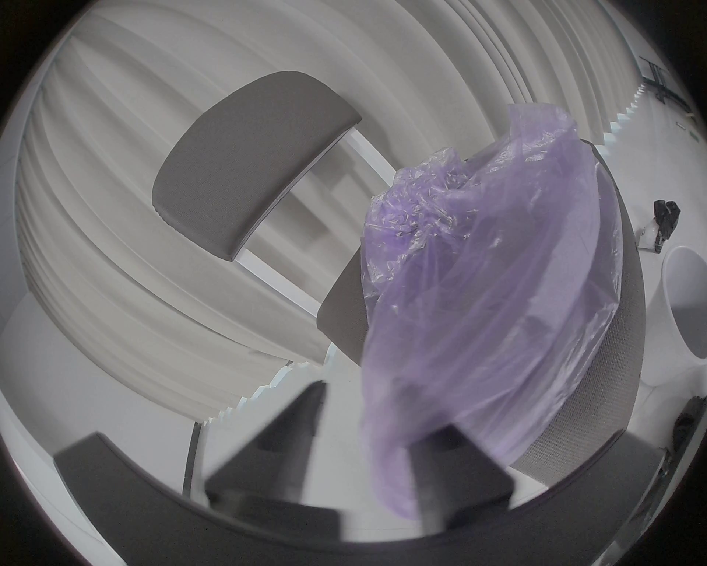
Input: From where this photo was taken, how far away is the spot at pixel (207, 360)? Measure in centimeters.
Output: 92.0 cm.
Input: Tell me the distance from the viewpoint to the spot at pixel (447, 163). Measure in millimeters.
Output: 218 mm.
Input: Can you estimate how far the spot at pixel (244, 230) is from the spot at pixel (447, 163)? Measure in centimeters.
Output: 30.3 cm.
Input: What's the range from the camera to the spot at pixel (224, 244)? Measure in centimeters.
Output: 23.8 cm.
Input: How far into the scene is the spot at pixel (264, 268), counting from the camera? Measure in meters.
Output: 0.302 m.
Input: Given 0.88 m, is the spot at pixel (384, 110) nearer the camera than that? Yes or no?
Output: Yes.
